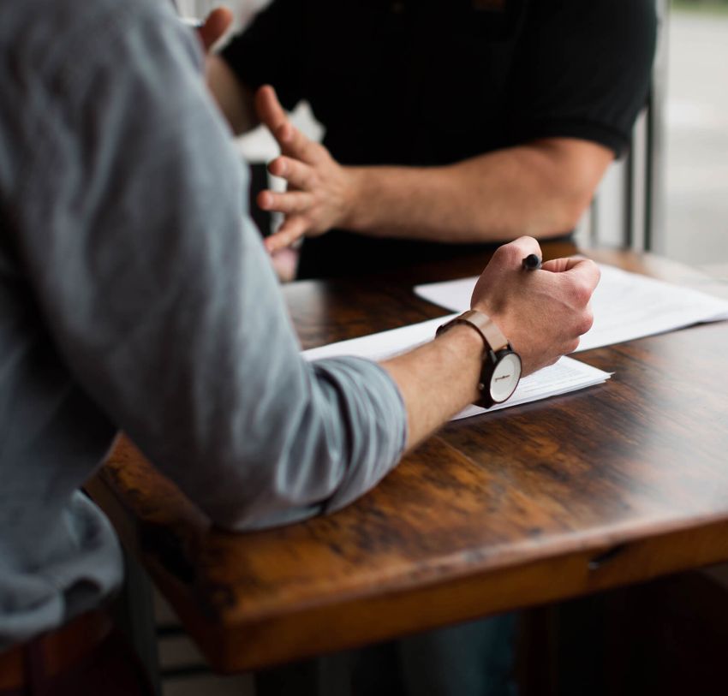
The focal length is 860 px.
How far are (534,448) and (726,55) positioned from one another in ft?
18.0

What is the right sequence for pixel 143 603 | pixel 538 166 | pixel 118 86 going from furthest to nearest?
pixel 538 166
pixel 143 603
pixel 118 86

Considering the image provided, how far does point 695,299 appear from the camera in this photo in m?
1.25

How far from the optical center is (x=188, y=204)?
0.57 meters

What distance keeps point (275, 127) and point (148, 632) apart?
766 millimetres

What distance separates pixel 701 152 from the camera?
562 centimetres

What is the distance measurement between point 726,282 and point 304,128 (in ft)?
10.8

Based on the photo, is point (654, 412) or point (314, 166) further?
point (314, 166)

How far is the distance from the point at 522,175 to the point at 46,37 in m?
1.10

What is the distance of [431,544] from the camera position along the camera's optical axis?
0.67 metres

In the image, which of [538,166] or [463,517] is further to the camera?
[538,166]

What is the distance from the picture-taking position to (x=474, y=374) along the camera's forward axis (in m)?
0.81

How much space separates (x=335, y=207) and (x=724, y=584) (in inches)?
37.7

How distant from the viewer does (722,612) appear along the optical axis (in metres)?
1.52

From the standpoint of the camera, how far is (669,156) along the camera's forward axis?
5.37 metres

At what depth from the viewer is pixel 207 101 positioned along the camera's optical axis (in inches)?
23.1

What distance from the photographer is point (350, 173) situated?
143 centimetres

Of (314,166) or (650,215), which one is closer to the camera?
(314,166)

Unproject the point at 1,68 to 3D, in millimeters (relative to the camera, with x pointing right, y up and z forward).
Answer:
(-226, 174, 536)

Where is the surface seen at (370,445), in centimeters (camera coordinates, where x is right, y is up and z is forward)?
(1, -8, 70)

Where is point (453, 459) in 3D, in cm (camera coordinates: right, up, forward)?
(9, -11, 82)

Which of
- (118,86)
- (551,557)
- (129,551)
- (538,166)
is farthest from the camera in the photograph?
(538,166)

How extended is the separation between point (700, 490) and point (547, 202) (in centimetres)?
90
